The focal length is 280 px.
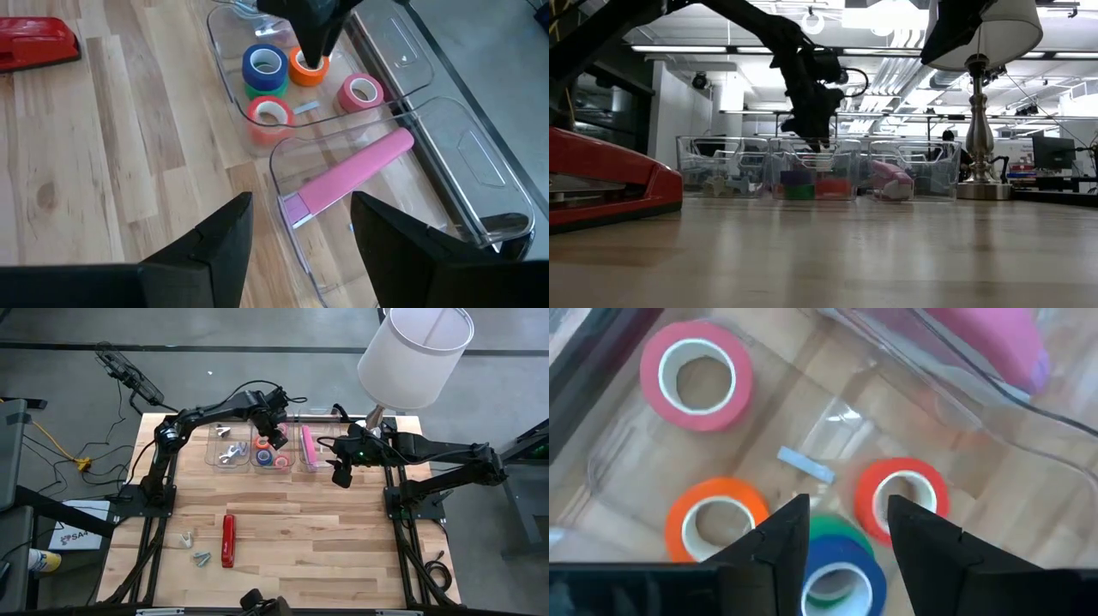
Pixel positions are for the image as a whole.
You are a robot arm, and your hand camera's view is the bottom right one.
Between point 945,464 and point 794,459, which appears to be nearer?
point 794,459

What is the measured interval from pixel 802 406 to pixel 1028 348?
14.6 centimetres

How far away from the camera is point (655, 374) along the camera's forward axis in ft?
0.503

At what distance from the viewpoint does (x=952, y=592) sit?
6.4 centimetres

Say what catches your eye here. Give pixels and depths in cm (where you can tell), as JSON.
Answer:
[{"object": "clear plastic bin", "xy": [909, 346]}, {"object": "orange roll", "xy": [713, 516], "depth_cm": 19.1}, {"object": "red roll", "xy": [937, 486], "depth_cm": 19.7}, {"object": "small blue-grey strip", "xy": [804, 466], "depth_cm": 20.1}, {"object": "blue roll", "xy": [841, 573], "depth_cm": 16.9}, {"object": "pink tape roll", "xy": [697, 374], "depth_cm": 18.4}]

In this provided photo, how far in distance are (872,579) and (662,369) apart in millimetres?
171

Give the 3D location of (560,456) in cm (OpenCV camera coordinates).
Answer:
(-16.4, -0.5, 17.0)

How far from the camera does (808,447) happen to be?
0.203 meters

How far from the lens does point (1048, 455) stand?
0.812ft

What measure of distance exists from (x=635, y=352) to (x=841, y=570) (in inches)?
7.37

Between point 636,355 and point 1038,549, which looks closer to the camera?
point 636,355

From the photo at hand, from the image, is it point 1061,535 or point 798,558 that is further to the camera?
point 1061,535

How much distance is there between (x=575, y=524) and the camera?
17.5 centimetres

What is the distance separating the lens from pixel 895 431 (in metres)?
0.216

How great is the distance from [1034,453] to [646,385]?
0.302 metres

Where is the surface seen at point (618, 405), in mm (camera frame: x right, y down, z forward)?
(-132, -38, 175)

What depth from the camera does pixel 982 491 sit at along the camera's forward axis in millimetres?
236

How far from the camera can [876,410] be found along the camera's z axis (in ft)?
0.695
